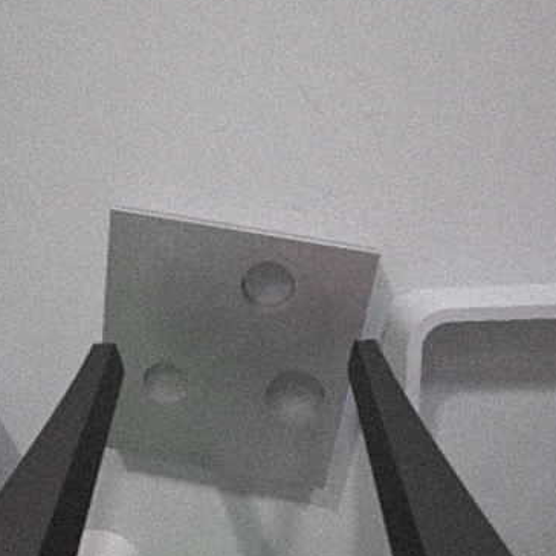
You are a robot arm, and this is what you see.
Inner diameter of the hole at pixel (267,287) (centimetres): 2.1
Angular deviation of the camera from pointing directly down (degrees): 13
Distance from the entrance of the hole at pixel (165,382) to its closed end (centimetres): 0.4
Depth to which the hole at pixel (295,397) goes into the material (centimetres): 0.8
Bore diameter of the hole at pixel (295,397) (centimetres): 2.5
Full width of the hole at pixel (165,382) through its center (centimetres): 1.9
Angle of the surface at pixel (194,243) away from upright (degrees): 90
